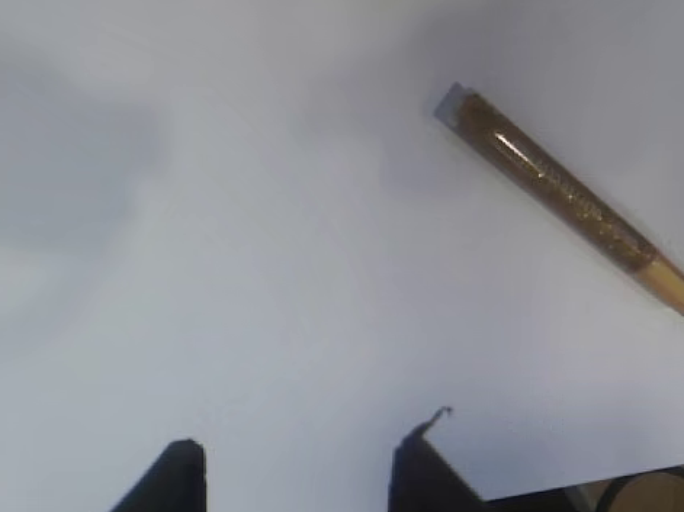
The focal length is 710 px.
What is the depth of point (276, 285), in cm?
26.2
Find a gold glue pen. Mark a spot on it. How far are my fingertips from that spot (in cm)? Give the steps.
Where the fingertips would meet: at (300, 488), depth ≈ 12.0 cm
Gold glue pen: at (478, 122), depth ≈ 25.5 cm
Forward = object depth - fingertip depth = 25.5 - 12.0 = 13.5 cm
Right of the fingertips ≈ 6.6 cm
Down from the fingertips ≈ -9.5 cm
Total distance = √(forward² + right² + down²) = √(13.5² + 6.6² + (-9.5)²) = 17.8 cm
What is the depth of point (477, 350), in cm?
28.4
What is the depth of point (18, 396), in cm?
25.2
